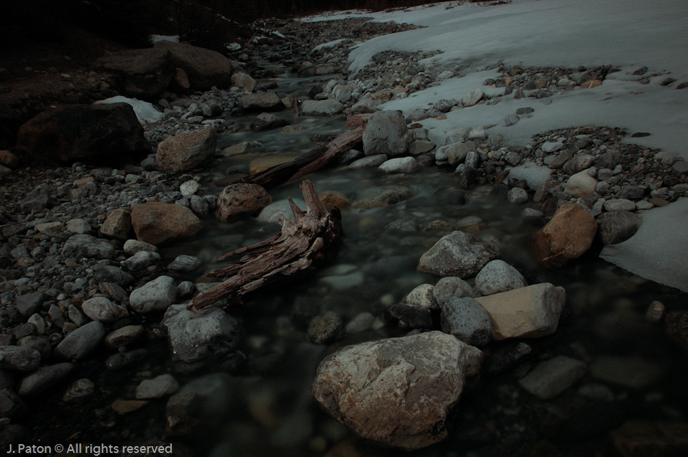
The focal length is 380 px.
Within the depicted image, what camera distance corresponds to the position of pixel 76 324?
221 cm

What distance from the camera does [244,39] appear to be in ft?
44.9

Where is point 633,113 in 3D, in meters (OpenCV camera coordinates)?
(2.48, -0.99, 3.24)

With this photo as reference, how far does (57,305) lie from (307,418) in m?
1.72

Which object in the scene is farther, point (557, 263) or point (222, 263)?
point (222, 263)

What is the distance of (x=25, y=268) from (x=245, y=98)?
4.94m

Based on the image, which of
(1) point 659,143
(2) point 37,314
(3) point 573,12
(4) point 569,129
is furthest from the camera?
(3) point 573,12

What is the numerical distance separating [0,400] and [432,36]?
9.18 metres

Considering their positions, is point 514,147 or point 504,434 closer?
point 504,434

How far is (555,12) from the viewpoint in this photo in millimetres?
7609

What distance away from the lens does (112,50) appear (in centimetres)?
721

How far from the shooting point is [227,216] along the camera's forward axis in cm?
335

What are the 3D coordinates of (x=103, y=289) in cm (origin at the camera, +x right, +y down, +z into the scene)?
(-153, 39, 242)

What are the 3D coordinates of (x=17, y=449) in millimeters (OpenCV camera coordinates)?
(-1376, 931, 1596)

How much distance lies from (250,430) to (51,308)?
58.5 inches

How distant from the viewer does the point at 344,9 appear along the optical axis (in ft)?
74.6

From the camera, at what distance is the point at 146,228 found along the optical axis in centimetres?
298

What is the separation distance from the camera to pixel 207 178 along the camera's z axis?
4242 mm

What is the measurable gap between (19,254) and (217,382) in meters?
1.95

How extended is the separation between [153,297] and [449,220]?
222 cm

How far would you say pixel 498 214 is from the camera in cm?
305

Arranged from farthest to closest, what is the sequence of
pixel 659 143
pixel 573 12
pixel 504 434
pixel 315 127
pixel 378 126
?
pixel 573 12
pixel 315 127
pixel 378 126
pixel 659 143
pixel 504 434

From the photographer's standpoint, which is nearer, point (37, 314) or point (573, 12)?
point (37, 314)
